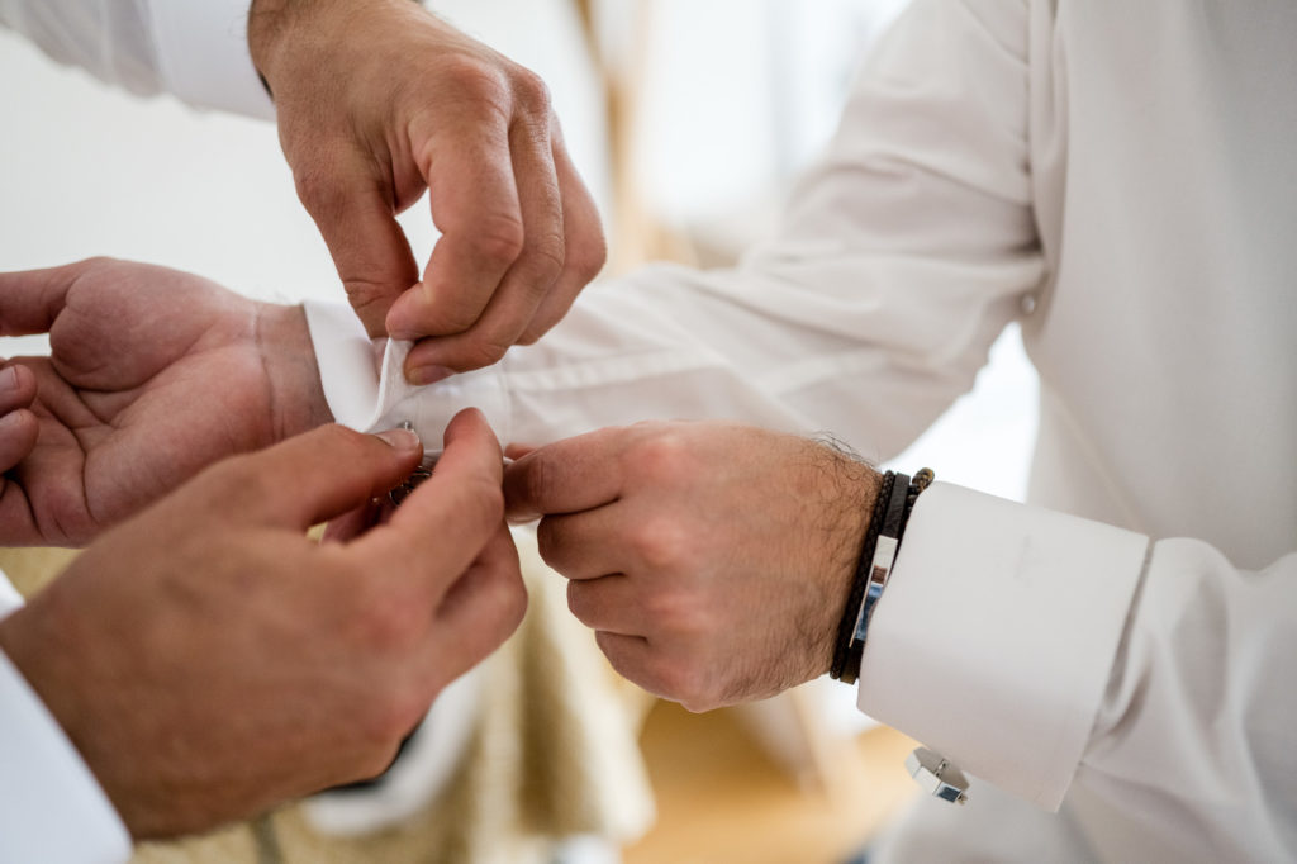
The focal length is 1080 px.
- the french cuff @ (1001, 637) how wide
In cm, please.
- It's about 7.8 cm across.
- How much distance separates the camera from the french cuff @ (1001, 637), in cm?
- Estimated at 33.8 cm.
